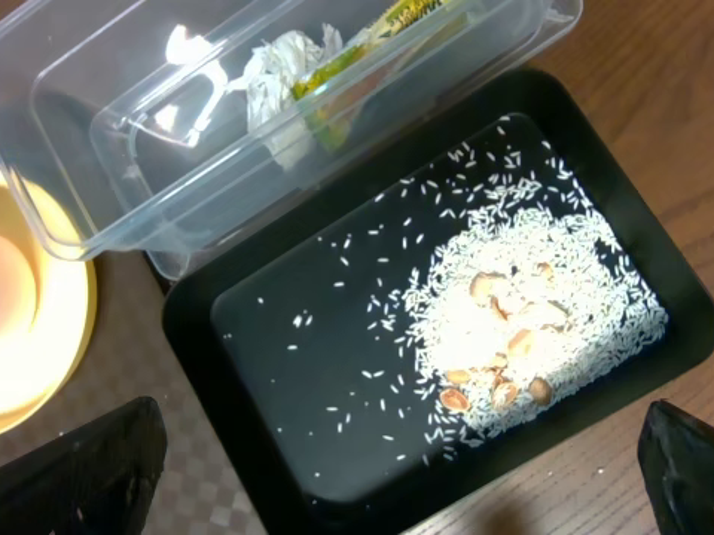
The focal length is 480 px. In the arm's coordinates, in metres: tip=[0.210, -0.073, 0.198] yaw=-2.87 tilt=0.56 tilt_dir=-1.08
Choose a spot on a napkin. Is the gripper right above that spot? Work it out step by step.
Napkin: at (274, 75)
Going straight down, the gripper lands at: (441, 360)
Offset right in the picture: about -0.099 m
Offset up in the picture: about 0.174 m
Picture right, in the arm's axes = (cos(yaw), sin(yaw)) = (cos(-2.87), sin(-2.87)) = (-0.963, -0.268)
Picture up, in the arm's axes = (-sin(yaw), cos(yaw)) = (0.268, -0.963)
Move = offset right * picture right + offset up * picture up = -0.099 * (-0.963, -0.268) + 0.174 * (0.268, -0.963) = (0.142, -0.141) m
Goal = tip + move = (0.210, -0.073) + (0.142, -0.141) = (0.352, -0.214) m
Length of the move = sqrt(0.142^2 + (-0.141)^2) = 0.200 m
Lined up (within 0.02 m)? 0.200 >= 0.02, so no
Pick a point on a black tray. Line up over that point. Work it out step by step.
Black tray: at (283, 388)
Going straight down, the gripper lands at: (441, 360)
Offset right in the picture: about -0.102 m
Offset up in the picture: about -0.019 m
Picture right, in the arm's axes = (cos(yaw), sin(yaw)) = (cos(-2.87), sin(-2.87)) = (-0.963, -0.268)
Picture up, in the arm's axes = (-sin(yaw), cos(yaw)) = (0.268, -0.963)
Move = offset right * picture right + offset up * picture up = -0.102 * (-0.963, -0.268) + (-0.019) * (0.268, -0.963) = (0.093, 0.046) m
Goal = tip + move = (0.210, -0.073) + (0.093, 0.046) = (0.303, -0.027) m
Length of the move = sqrt(0.093^2 + 0.046^2) = 0.104 m
Lined up to begin with (within 0.02 m)? 0.104 >= 0.02, so no
